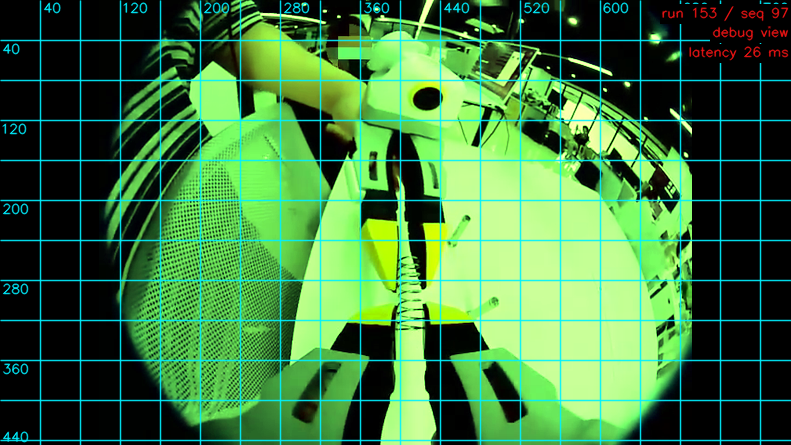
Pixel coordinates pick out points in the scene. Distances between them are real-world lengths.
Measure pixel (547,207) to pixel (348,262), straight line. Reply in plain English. The segment joining pixel (547,207) and pixel (348,262) has a length of 49.3 cm.
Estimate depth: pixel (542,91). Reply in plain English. As far as I can tell, pixel (542,91) is 354.3 cm from the camera.
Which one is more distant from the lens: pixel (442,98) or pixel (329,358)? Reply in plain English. Looking at pixel (442,98) and pixel (329,358), the one further back is pixel (442,98).
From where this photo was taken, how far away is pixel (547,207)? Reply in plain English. Pixel (547,207) appears at a camera distance of 42.1 cm.
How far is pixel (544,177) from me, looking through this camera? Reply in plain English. Relative to the camera, pixel (544,177) sits at a depth of 54.9 cm.
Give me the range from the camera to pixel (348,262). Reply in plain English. The camera sees pixel (348,262) at a depth of 24.0 cm.
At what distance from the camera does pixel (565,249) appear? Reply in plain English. The range from the camera to pixel (565,249) is 32.5 cm.
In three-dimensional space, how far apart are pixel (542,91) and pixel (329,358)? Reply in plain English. A straight line from pixel (542,91) to pixel (329,358) would be 638.3 cm long.
